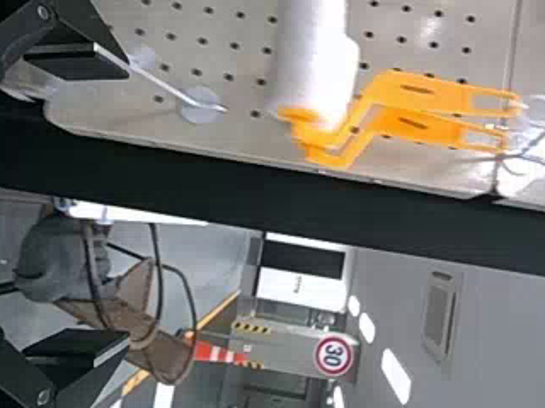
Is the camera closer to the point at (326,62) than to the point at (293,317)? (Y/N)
Y
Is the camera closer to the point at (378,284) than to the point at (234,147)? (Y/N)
N
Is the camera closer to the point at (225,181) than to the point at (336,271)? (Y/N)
Y
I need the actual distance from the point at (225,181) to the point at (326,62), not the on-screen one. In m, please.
Roughly 0.2 m in a straight line.
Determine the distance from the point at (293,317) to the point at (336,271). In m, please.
Estimated: 0.8 m.
